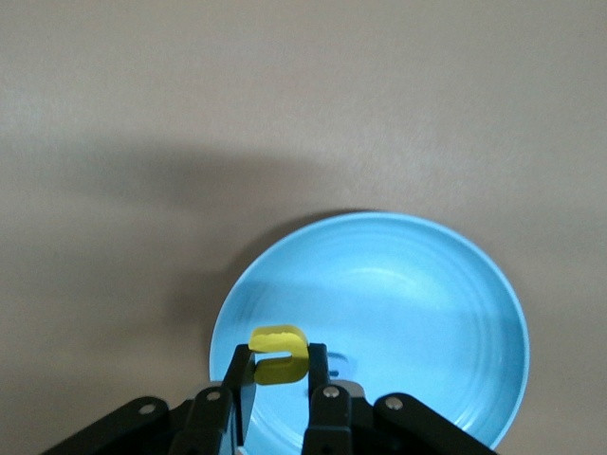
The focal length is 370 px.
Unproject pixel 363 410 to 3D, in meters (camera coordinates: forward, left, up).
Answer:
(0.114, -0.018, -0.057)

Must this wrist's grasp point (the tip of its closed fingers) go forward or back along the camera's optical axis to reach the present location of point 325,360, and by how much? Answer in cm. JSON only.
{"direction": "back", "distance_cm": 1.9}

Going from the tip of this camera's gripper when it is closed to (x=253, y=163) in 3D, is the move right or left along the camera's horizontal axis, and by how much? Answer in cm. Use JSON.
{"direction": "left", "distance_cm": 2.2}

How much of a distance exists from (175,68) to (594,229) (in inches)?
11.19

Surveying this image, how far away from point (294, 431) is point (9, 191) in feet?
0.790

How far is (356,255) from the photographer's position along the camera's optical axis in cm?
23.0

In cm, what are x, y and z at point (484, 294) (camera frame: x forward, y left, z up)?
(22.9, -11.2, -4.1)

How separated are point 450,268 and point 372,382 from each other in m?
0.092

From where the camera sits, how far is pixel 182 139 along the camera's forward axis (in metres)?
0.226

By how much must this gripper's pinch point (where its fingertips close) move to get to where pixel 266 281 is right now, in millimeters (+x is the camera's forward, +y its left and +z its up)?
(63, 13, 28)

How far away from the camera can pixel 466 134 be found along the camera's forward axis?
228 mm

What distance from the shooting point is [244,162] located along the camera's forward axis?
22.8 cm

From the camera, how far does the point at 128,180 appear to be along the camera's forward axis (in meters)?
0.229

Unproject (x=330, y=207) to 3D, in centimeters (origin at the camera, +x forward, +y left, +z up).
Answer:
(23.3, -1.6, 1.4)

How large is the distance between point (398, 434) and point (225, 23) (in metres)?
0.225

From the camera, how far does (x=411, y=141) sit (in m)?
0.228

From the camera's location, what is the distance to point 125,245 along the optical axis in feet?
0.771

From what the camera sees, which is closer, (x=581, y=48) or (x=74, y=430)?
(x=581, y=48)

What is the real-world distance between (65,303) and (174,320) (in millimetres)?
72

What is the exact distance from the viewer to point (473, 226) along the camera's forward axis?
23.6 cm

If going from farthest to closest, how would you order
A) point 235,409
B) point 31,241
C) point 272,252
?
point 31,241
point 272,252
point 235,409

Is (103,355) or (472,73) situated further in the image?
(103,355)

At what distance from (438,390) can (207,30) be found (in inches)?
10.70

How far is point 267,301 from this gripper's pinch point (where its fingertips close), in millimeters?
72

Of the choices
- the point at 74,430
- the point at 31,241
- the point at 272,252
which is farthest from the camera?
the point at 74,430

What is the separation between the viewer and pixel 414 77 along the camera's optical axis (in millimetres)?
222
